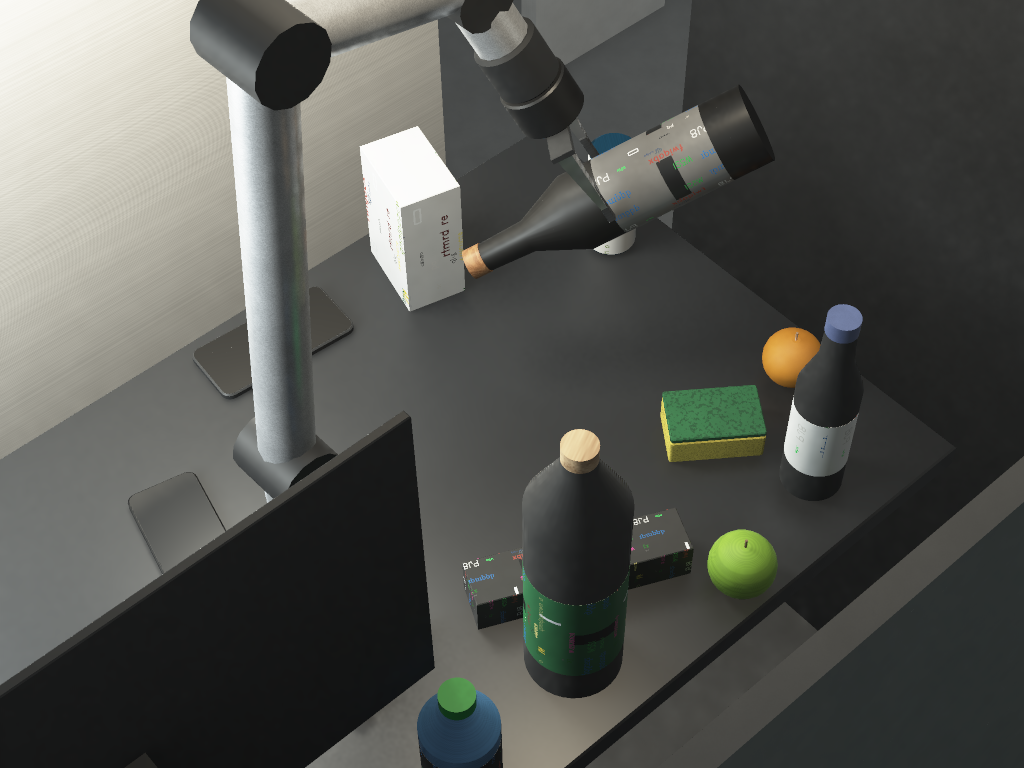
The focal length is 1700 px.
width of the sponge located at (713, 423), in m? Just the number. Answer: 0.07
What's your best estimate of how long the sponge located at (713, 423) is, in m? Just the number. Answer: 0.10
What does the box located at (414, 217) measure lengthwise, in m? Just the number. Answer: 0.18
